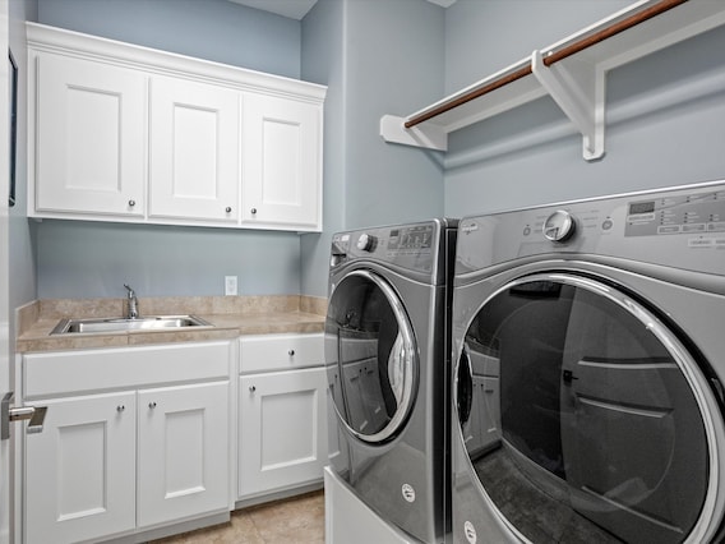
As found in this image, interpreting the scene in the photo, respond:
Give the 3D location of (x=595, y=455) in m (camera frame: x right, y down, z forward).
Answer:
(0.44, 0.35, 0.91)

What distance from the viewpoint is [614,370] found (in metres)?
0.87

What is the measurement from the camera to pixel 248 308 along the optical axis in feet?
9.06

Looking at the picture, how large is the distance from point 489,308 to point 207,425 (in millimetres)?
1449

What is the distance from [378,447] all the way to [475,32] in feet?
7.35

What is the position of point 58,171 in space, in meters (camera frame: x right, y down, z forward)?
(-1.36, -0.45, 2.04)

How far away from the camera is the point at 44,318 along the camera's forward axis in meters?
2.25

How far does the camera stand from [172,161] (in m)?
2.28

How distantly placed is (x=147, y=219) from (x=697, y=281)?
7.12ft

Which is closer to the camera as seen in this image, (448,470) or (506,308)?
(506,308)

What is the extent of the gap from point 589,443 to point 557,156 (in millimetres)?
1539

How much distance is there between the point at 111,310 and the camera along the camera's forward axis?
2.40 m

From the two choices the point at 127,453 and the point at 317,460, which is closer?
the point at 127,453

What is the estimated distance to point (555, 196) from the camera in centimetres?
212

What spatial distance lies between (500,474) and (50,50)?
7.83 feet

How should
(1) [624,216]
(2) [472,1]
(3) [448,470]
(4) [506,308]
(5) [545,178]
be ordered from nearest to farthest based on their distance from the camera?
1. (1) [624,216]
2. (4) [506,308]
3. (3) [448,470]
4. (5) [545,178]
5. (2) [472,1]

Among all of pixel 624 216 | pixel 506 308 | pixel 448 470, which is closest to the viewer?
pixel 624 216

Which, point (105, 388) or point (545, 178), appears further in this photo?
point (545, 178)

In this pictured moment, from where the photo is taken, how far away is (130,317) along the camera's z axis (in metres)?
2.39

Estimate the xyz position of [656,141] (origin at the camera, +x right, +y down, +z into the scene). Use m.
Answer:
(1.09, -0.48, 1.76)

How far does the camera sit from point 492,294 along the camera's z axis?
112cm

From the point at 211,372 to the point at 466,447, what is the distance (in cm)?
126

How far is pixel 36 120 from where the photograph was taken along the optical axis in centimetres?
198
